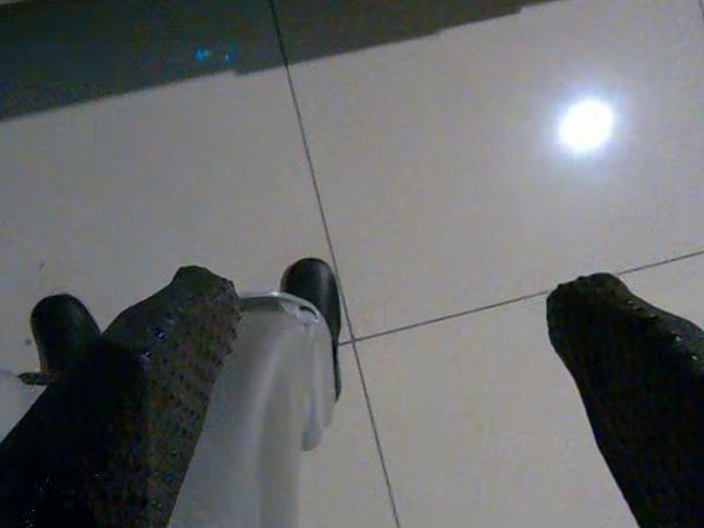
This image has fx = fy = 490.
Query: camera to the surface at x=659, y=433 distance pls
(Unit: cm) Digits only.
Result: 7.0
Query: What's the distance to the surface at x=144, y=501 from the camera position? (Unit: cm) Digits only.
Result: 6.7
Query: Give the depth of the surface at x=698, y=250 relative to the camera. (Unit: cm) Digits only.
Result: 65.3
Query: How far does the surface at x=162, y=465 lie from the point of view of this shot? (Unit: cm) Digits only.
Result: 7.1
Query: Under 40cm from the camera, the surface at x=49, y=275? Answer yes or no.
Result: no
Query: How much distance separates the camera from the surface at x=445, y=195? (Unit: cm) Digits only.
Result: 63.5
